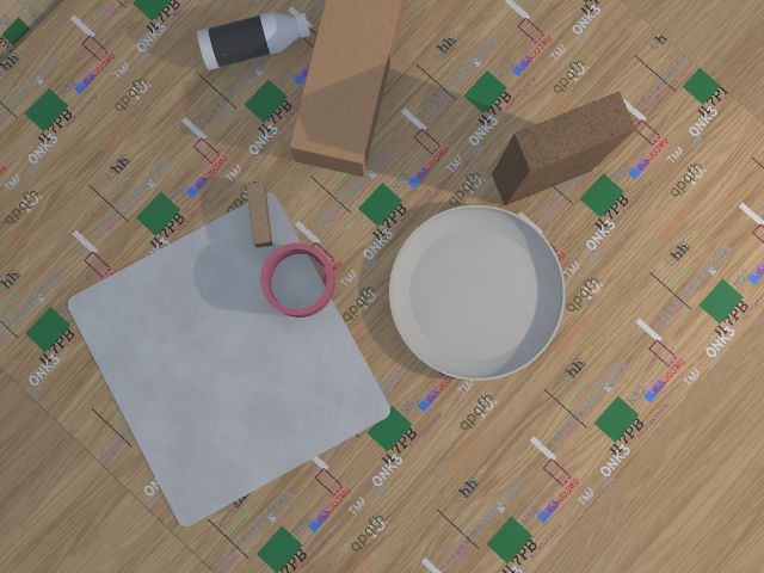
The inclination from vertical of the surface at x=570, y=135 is 90°.
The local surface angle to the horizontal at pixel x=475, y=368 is 32°.
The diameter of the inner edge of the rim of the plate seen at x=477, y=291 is 0.22 m.
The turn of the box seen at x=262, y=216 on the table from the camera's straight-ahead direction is 7°.
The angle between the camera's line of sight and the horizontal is 85°.
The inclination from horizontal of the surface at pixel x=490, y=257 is 0°.
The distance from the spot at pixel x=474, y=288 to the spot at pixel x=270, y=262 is 0.27 m.
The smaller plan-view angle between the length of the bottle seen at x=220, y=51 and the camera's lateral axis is 15°.
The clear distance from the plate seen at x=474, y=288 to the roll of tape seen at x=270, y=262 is 0.07 m.
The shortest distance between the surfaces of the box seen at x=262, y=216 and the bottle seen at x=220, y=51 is 0.16 m.
